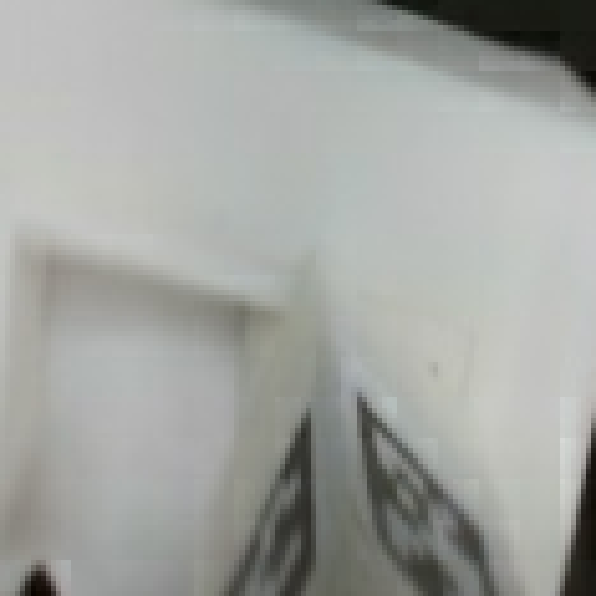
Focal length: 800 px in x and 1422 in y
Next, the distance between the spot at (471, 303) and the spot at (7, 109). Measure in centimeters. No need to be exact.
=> Approximately 7 cm.
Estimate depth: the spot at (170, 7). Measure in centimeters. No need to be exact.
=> 11 cm.
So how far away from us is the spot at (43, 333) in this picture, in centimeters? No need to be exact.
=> It's about 14 cm away.
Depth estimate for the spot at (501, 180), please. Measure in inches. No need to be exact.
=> About 5 in from the camera.
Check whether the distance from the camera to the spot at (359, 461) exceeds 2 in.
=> yes
